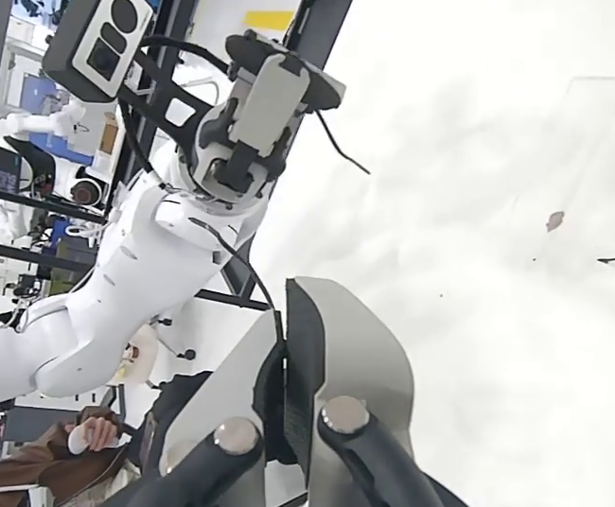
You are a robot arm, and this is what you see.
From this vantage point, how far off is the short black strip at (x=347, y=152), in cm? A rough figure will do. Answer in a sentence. From where the picture was taken, the short black strip at (x=347, y=152) is about 52 cm away.
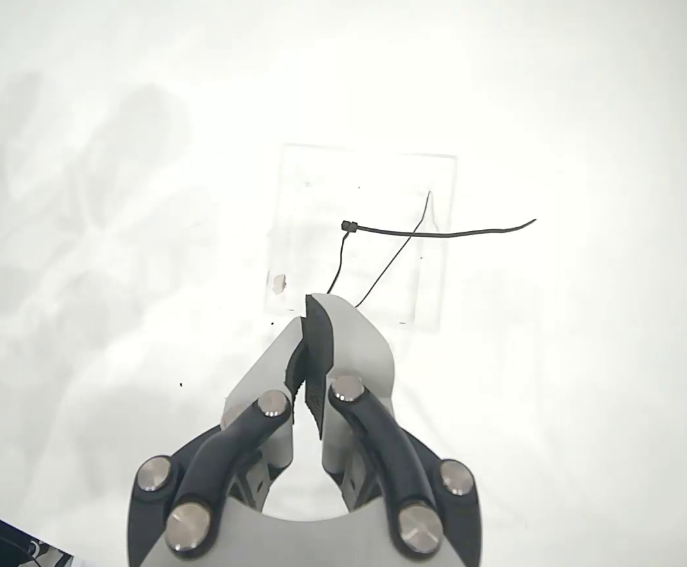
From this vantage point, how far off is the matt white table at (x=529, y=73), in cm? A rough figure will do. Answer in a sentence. From where the picture was taken, the matt white table at (x=529, y=73) is about 22 cm away.
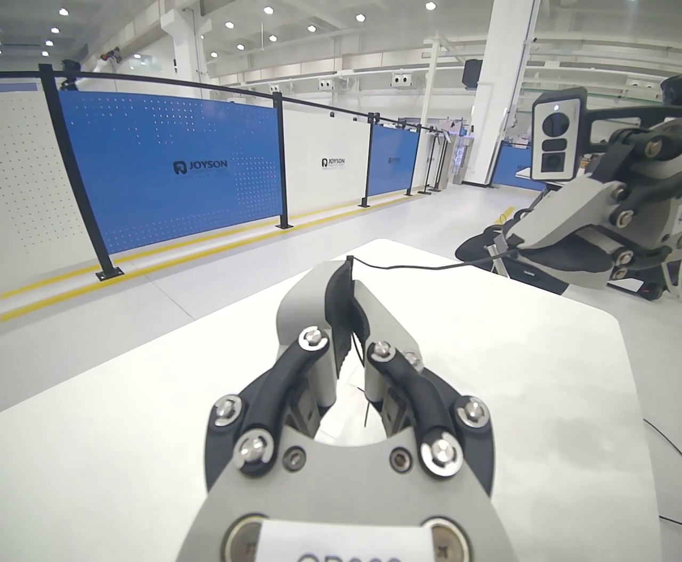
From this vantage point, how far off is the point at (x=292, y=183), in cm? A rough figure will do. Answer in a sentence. From where the picture was taken, the point at (x=292, y=183) is about 254 cm away.
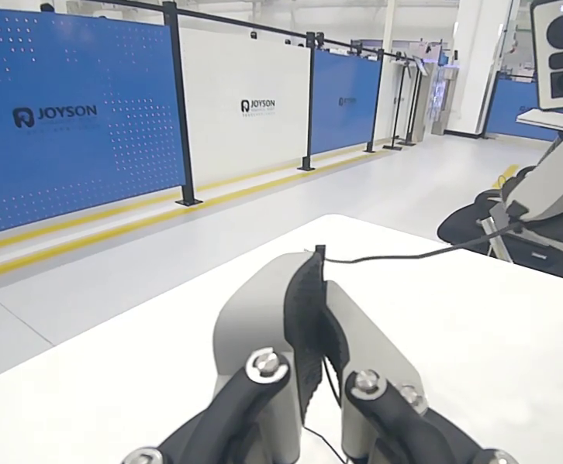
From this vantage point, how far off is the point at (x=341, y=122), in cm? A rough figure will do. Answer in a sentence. From where the picture was taken, the point at (x=341, y=122) is about 396 cm away.
